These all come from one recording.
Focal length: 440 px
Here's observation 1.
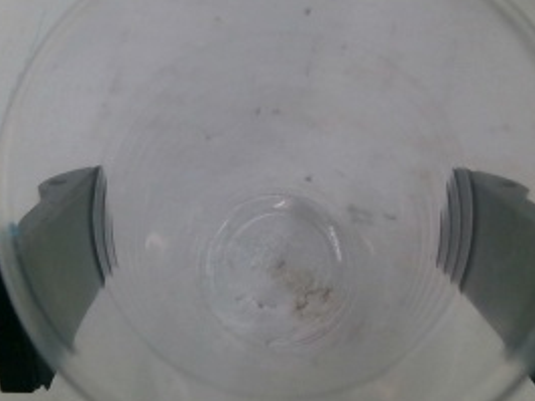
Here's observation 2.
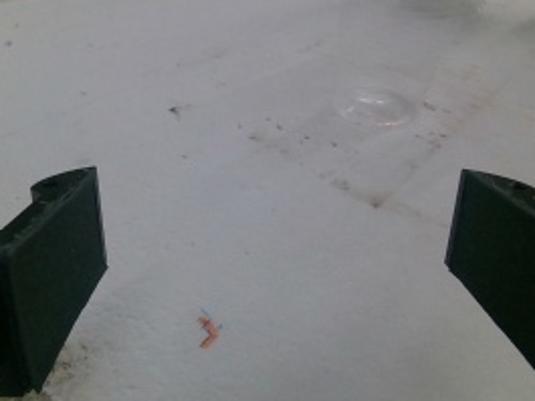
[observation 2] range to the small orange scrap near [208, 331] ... 14.0 cm
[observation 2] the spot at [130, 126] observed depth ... 22.6 cm
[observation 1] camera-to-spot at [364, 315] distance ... 13.8 cm
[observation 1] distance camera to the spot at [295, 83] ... 16.1 cm
